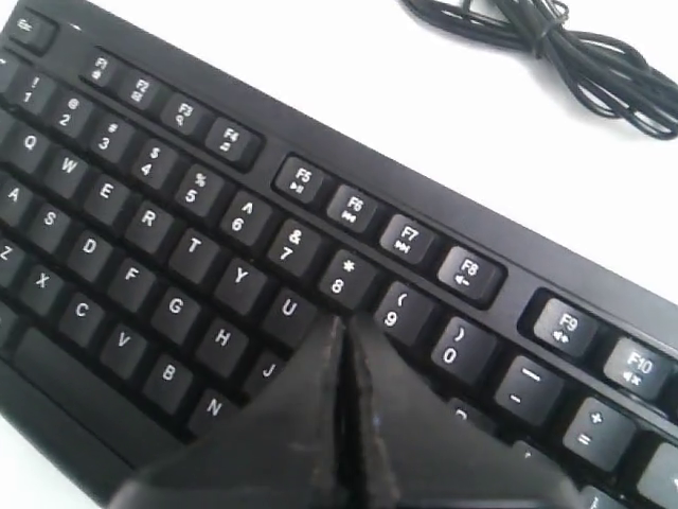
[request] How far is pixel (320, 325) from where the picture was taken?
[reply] 4.3 in.
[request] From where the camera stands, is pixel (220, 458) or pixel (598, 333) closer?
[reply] Pixel (220, 458).
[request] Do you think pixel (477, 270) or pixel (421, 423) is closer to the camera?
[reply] Pixel (421, 423).
